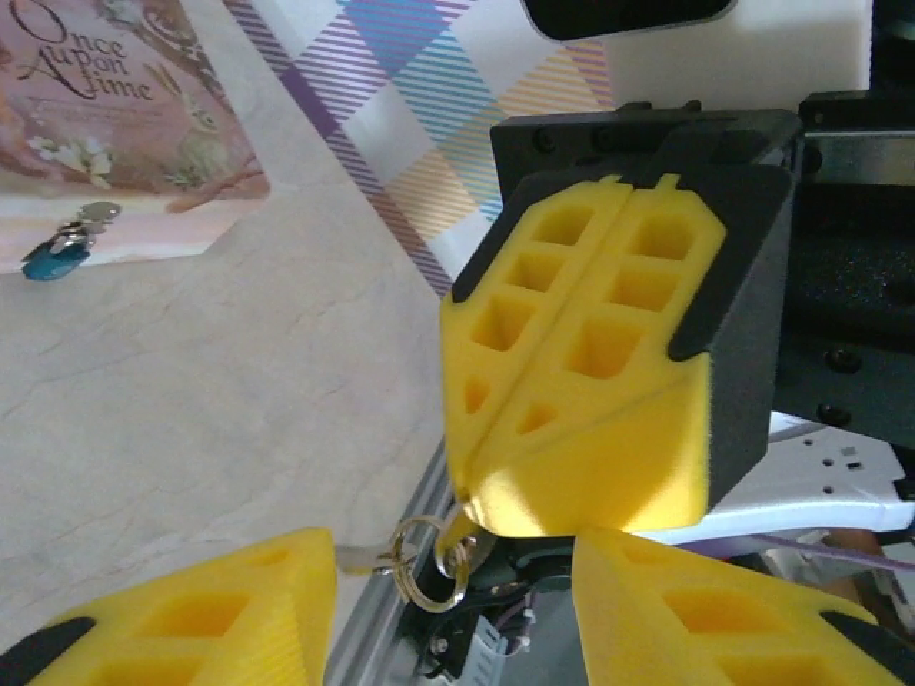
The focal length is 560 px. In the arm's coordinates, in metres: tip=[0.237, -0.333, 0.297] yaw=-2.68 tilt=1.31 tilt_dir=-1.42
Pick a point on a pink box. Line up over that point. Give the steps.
Pink box: at (116, 110)
Spot straight below the gripper: (454, 557)
Gap right in the image ≈ -0.080 m
Gap up in the image ≈ 0.275 m
Image right, in the arm's axes = (cos(yaw), sin(yaw)) = (cos(-2.68), sin(-2.68)) = (-0.895, -0.445)
Image up, in the arm's axes = (-sin(yaw), cos(yaw)) = (0.445, -0.895)
Move = gap right × image right + gap up × image up = -0.080 × (-0.895, -0.445) + 0.275 × (0.445, -0.895) = (0.194, -0.211) m
Goal = tip + move = (0.237, -0.333) + (0.194, -0.211) = (0.431, -0.544) m
Length of the move = √(0.194² + (-0.211)²) = 0.287 m
Lined up before the move (within 0.02 m)? 0.287 ≥ 0.02, so no
